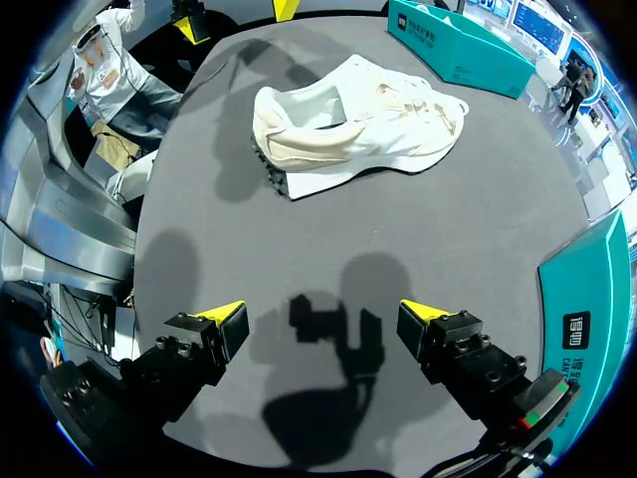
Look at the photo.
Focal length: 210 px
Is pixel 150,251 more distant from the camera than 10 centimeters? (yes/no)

Yes.

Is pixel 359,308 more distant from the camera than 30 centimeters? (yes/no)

No.

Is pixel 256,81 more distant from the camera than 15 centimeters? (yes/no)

Yes.

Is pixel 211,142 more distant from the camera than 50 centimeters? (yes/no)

No.

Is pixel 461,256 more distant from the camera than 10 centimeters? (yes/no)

Yes.

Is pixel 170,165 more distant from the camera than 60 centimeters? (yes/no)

No.

